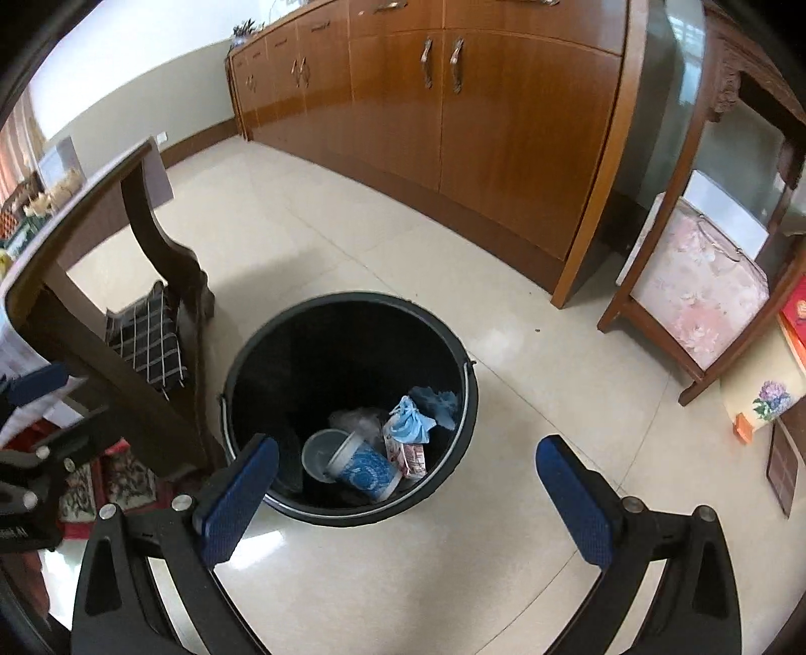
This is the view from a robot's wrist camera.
- Can you estimate how wide the blue cloth located at (407,423) actually is? (in centimeters)
= 4.9
- Tell which is farther away: the long wooden sideboard or the blue cloth located at (407,423).
= long wooden sideboard
